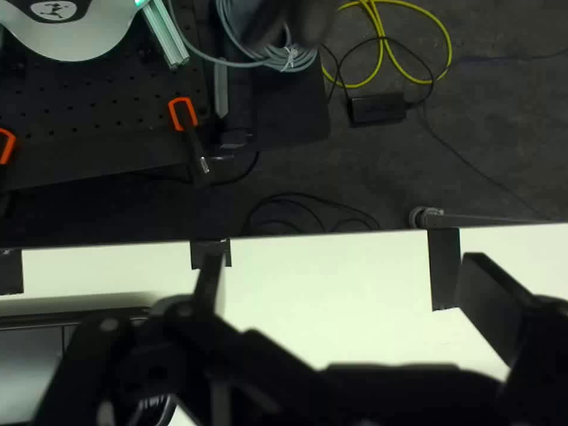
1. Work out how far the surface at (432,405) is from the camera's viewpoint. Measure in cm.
about 8.7 cm
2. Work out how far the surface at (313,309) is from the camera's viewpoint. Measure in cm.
about 56.1 cm
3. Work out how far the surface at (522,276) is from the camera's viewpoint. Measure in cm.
about 63.5 cm
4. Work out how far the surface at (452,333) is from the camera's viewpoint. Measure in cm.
about 61.2 cm
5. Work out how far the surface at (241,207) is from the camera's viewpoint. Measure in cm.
about 132.9 cm
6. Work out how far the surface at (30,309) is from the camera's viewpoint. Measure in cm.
about 47.6 cm
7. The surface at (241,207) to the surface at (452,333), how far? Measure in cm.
about 82.4 cm
